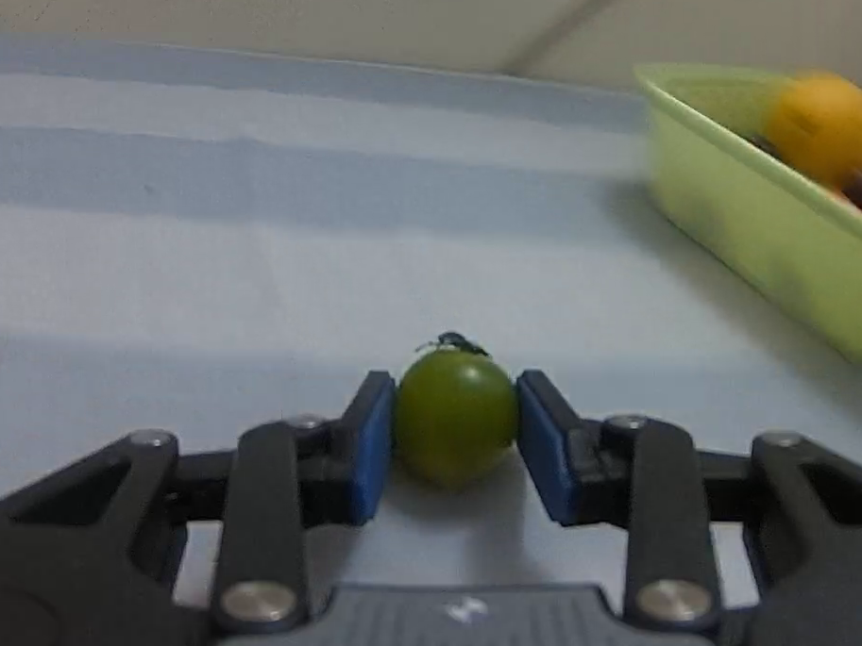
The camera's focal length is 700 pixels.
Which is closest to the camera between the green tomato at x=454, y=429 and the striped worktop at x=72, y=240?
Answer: The green tomato
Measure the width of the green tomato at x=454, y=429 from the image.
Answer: 2.8 centimeters
